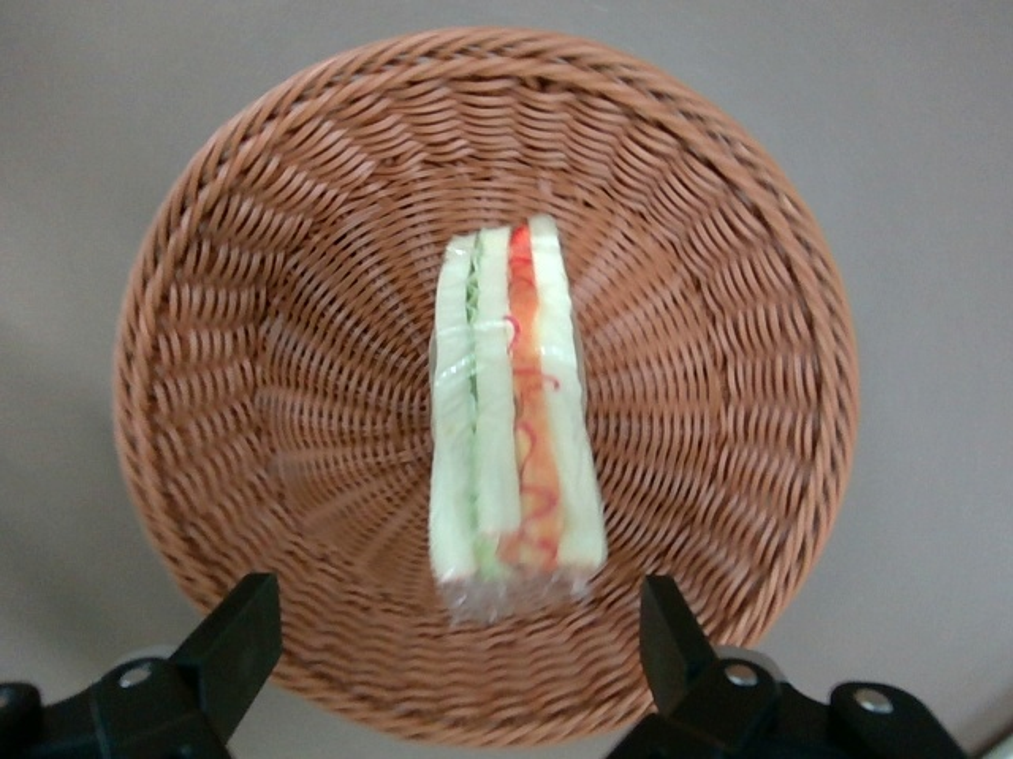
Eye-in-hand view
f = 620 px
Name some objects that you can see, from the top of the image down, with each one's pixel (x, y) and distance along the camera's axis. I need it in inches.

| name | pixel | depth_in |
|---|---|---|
| brown wicker basket | [271, 394] | 11.3 |
| wrapped sandwich | [516, 521] | 6.8 |

